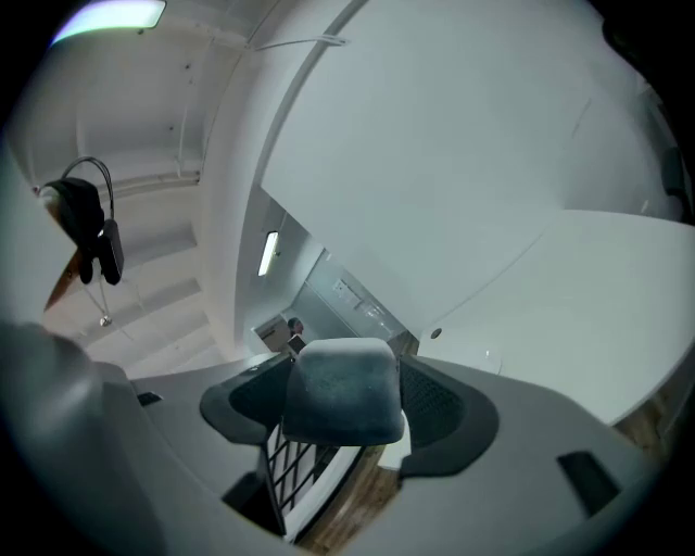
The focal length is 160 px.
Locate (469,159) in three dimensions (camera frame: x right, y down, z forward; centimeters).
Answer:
(46.3, -43.8, 44.7)

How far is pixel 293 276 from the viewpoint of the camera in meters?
4.371

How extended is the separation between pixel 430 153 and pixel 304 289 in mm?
4205

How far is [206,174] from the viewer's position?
4.384 feet

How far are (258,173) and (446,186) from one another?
3.780 feet

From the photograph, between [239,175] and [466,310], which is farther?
[239,175]

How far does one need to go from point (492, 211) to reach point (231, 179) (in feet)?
5.750

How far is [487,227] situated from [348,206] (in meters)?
0.617

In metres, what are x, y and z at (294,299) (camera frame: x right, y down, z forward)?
(-1.531, 0.701, 4.744)

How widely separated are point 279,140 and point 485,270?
132.1 cm

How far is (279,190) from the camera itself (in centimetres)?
94.9

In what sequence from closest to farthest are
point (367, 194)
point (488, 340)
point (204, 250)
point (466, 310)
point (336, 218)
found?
point (488, 340)
point (466, 310)
point (367, 194)
point (336, 218)
point (204, 250)

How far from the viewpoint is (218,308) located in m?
2.619

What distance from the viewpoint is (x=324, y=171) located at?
2.479 feet

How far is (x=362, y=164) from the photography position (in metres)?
0.658

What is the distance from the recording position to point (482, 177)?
1.475 ft

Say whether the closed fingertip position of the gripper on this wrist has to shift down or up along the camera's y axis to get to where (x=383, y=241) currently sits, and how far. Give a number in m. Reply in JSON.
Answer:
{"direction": "up", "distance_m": 0.213}

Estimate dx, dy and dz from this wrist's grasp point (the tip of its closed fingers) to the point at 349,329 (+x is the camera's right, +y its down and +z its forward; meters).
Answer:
(0.087, 1.332, 3.977)

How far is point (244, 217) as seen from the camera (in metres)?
1.171

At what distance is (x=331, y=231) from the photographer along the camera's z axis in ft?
2.846

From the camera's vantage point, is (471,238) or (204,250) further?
(204,250)

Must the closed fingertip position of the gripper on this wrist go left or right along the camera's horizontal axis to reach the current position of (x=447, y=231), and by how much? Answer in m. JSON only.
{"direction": "right", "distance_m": 0.422}

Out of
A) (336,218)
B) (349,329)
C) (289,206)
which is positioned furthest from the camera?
(349,329)

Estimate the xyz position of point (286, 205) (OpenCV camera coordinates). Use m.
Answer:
(-0.384, -0.450, 0.969)

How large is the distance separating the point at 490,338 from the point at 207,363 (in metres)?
7.868

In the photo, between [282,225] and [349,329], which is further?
[349,329]

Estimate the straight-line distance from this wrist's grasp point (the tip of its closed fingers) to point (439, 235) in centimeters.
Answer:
67.9
